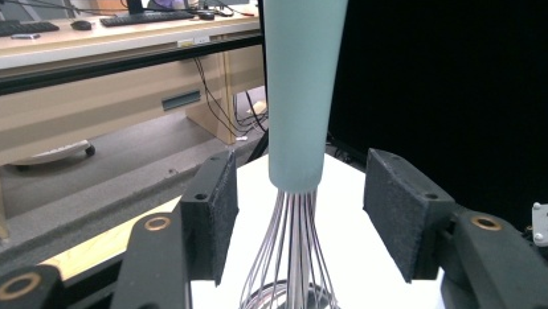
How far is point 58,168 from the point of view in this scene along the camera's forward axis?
5.464 ft

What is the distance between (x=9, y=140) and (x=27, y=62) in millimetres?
355

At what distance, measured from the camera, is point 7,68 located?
0.962m

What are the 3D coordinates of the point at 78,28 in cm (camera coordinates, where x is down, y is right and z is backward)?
(-55.8, -86.3, -125.3)

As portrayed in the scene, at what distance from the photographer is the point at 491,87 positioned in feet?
2.763

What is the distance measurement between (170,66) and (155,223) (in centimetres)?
150.7

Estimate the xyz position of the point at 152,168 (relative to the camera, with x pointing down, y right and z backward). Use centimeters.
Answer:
(8.1, -70.5, -166.1)

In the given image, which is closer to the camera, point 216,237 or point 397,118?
point 216,237

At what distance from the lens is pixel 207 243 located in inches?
3.08

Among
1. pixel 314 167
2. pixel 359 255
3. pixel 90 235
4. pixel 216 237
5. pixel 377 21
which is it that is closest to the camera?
pixel 216 237

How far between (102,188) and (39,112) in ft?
1.654

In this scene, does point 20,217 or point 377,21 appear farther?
point 20,217

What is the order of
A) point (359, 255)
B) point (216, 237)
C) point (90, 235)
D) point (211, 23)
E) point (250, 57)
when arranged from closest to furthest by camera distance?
point (216, 237), point (359, 255), point (90, 235), point (211, 23), point (250, 57)

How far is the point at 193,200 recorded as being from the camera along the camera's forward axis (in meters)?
0.075

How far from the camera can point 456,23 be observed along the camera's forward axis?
84.6 centimetres

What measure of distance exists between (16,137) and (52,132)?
11.7 cm

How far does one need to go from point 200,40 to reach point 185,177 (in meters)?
0.727

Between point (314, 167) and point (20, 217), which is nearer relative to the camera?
point (314, 167)

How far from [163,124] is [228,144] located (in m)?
0.592

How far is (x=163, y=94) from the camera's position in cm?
146.0

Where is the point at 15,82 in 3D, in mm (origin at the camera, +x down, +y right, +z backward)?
(-206, -738, -807)

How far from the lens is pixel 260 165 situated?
23.45 inches

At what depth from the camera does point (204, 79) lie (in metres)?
1.572
